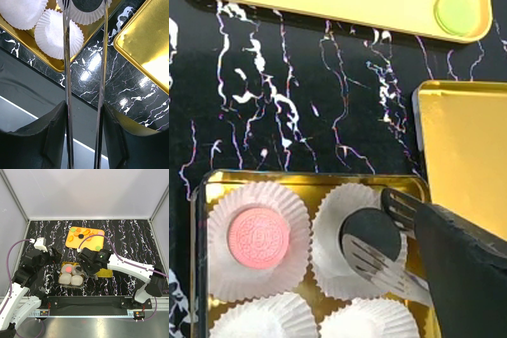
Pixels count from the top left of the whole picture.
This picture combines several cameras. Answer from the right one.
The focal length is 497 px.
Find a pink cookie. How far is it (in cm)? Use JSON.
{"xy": [258, 237], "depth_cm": 35.8}
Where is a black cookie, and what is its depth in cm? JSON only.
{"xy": [371, 233], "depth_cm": 35.2}
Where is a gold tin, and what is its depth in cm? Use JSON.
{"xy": [312, 179], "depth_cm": 36.1}
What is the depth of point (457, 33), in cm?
47.1
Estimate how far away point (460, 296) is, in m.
0.116
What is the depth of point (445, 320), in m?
0.127
